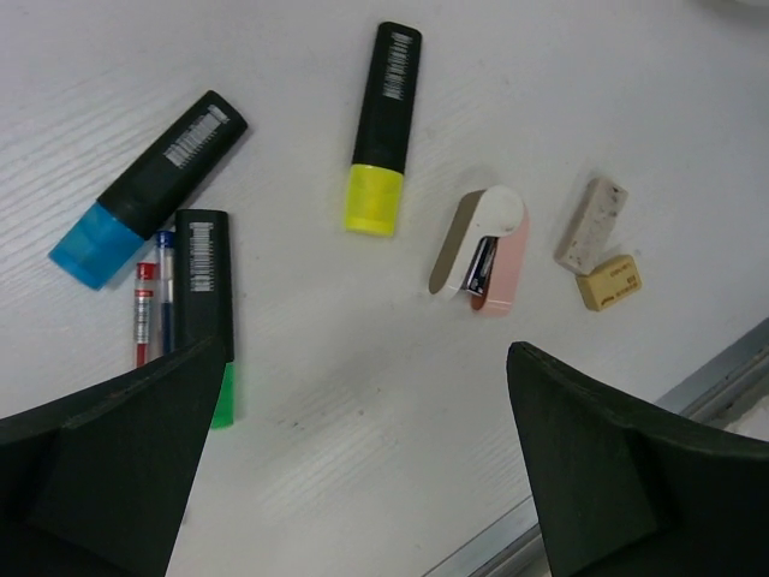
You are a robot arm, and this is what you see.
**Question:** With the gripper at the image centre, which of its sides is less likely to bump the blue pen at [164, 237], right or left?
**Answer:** Right.

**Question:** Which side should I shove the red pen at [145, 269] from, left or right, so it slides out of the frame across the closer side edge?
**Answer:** Right.

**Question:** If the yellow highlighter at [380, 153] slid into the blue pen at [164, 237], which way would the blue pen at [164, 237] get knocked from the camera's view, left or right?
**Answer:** Left.

